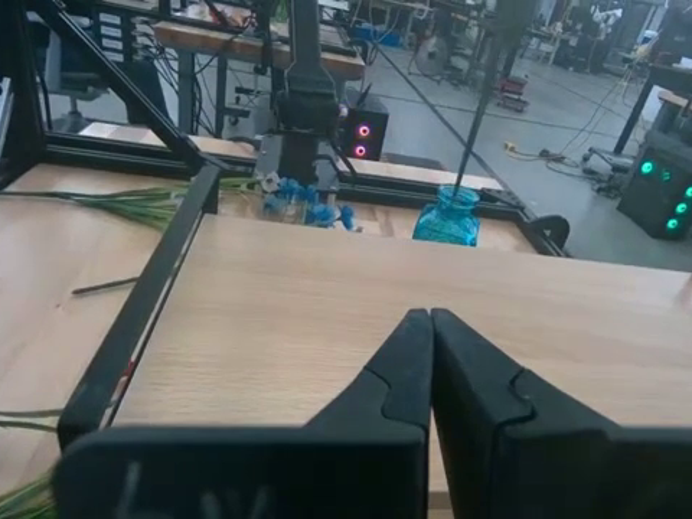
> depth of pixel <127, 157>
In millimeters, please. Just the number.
685
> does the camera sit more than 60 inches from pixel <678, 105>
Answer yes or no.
yes
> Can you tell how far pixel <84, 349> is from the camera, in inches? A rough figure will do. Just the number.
16
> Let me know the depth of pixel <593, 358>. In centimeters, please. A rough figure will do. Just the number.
25
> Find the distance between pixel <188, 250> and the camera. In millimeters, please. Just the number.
276
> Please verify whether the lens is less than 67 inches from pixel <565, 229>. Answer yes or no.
yes
